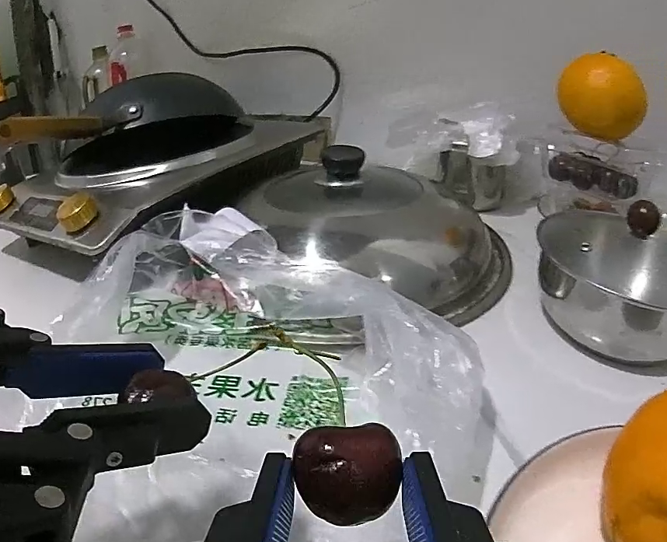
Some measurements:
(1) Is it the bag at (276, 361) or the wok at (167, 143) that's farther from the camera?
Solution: the wok
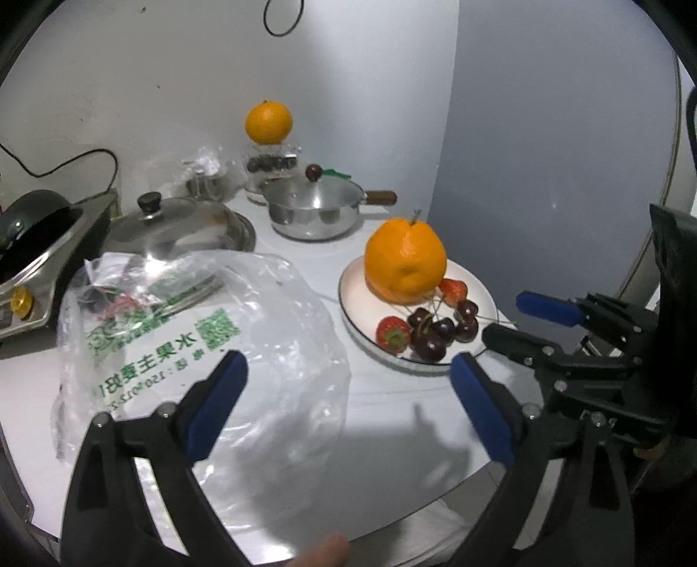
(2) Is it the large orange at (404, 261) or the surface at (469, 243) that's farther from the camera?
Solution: the surface at (469, 243)
